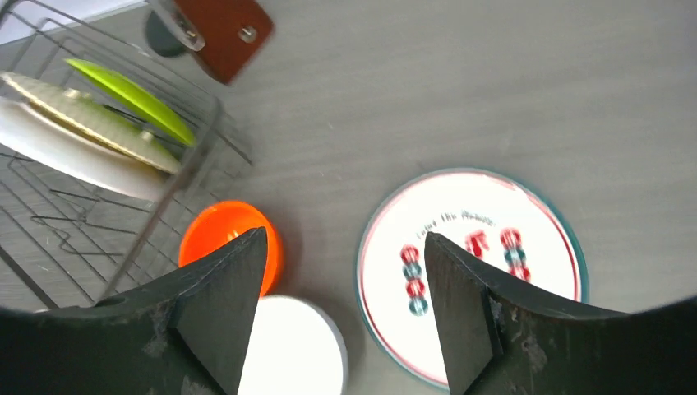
I'm trying to figure out which is closer to the gripper's fingertips, the white plate at pixel (32, 136) or the orange-red bowl at pixel (228, 218). Which is it? -> orange-red bowl
Looking at this image, is the orange-red bowl at pixel (228, 218) placed to the right or the left of the tan plate at pixel (103, 125)? -> right
Relative to the photo, should the orange-red bowl at pixel (228, 218) be pushed down or up so it arrives at the tan plate at pixel (103, 125)? -> up
Moving the lime-green plate at pixel (114, 84) toward the orange-red bowl at pixel (228, 218): up or down, as seen in the picture? -> down
Is the lime-green plate at pixel (114, 84) to the left or right of the orange-red bowl at pixel (228, 218) in the image? -> left
